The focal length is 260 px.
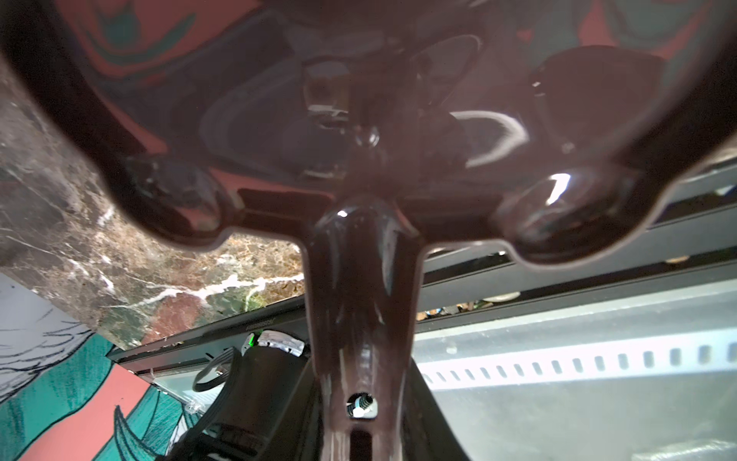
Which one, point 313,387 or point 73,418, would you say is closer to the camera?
point 313,387

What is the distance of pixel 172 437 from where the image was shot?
38.8cm

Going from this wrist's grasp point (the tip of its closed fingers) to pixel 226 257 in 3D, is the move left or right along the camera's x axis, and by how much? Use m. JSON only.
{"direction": "left", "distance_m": 0.091}

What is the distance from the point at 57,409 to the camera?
1.010ft

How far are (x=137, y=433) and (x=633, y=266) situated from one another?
22.05 inches

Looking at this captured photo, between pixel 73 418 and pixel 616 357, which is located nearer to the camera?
pixel 616 357

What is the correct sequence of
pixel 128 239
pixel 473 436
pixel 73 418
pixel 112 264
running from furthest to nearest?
pixel 73 418, pixel 473 436, pixel 112 264, pixel 128 239

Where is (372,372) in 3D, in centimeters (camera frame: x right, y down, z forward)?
(0.3, 3.6, 6.6)

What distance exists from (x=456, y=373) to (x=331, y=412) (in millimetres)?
164

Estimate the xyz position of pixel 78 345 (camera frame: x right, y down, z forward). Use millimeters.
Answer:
(-370, 150, 338)

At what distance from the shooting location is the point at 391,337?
0.069 meters

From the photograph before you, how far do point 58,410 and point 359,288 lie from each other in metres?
0.475

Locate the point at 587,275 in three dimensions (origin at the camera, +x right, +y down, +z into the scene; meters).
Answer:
(0.111, 0.024, 0.127)

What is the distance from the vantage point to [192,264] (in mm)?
189

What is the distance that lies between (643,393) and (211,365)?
13.68 inches

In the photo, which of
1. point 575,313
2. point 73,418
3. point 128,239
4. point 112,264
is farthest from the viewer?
point 73,418

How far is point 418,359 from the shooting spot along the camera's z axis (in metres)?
0.195

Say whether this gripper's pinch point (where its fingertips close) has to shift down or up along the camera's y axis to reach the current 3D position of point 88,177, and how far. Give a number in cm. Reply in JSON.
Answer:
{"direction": "up", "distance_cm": 7.7}

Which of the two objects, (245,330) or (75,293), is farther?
(75,293)

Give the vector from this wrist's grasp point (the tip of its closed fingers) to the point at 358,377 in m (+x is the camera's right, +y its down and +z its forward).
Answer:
(0.000, -0.014, -0.028)

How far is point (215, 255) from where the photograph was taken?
0.583 ft

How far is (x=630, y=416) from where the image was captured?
0.589 feet

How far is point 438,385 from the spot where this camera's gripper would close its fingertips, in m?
0.151

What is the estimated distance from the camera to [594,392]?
0.569 feet

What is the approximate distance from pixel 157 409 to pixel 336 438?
48.9 centimetres

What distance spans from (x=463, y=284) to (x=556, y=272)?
4.4cm

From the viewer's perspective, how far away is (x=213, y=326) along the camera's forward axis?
0.238 m
